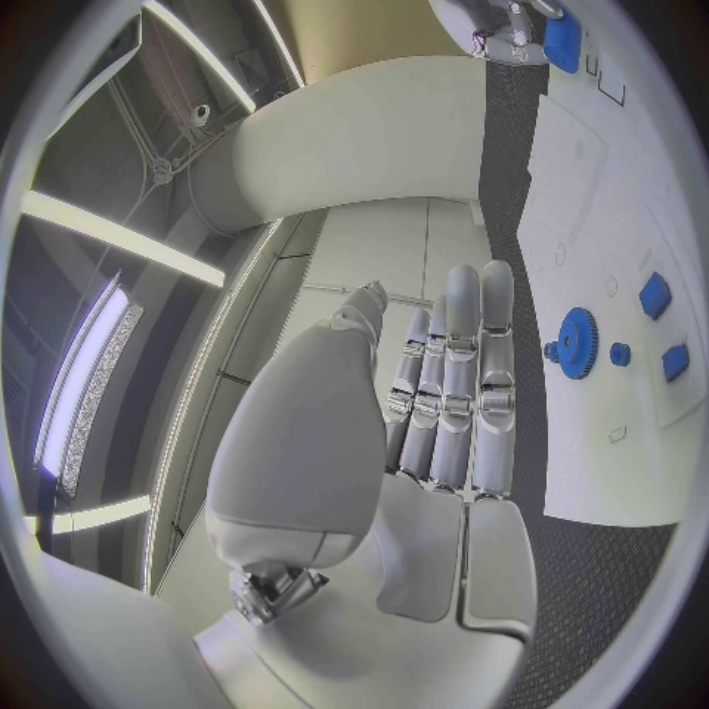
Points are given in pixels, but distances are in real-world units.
How far would I have to move to get from the spot at x=237, y=191 to the spot at x=281, y=234 in a straight line?
Straight line: 0.91 m.

How far is the spot at x=262, y=321 from me, looking through this camera?
It's roughly 1.79 m from the lens.

From where this photo was taken, how far away is the spot at x=194, y=315?
Approximately 1.47 m.

